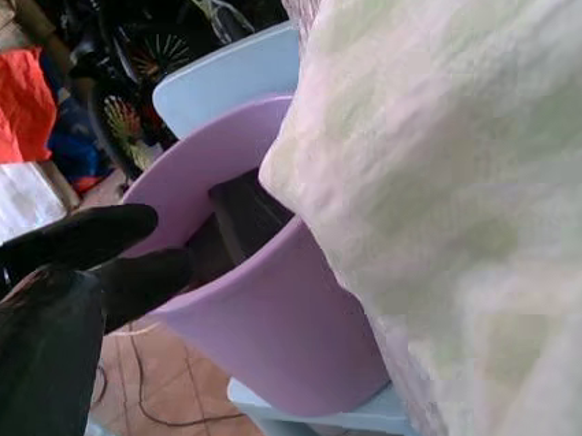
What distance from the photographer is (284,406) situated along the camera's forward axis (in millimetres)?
687

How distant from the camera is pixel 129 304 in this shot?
21.6cm

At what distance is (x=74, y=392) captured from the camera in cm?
7.5

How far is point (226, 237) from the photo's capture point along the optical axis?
622 mm

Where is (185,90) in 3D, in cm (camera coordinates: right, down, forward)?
(-14.6, -17.4, 76.3)

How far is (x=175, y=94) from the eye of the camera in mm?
771

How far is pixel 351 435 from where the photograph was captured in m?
0.925

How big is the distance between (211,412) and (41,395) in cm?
109.6

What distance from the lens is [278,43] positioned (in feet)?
2.200

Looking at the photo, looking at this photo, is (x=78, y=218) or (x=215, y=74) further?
(x=215, y=74)

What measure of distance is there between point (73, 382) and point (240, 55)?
2.183 feet

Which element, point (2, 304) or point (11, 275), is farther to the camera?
point (11, 275)

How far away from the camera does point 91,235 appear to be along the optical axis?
0.249 meters

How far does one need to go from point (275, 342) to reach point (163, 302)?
32.3 cm

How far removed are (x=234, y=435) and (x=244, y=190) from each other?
565mm

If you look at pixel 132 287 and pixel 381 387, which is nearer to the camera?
pixel 132 287

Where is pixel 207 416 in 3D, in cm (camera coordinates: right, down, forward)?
(-16.8, 40.0, 108.9)
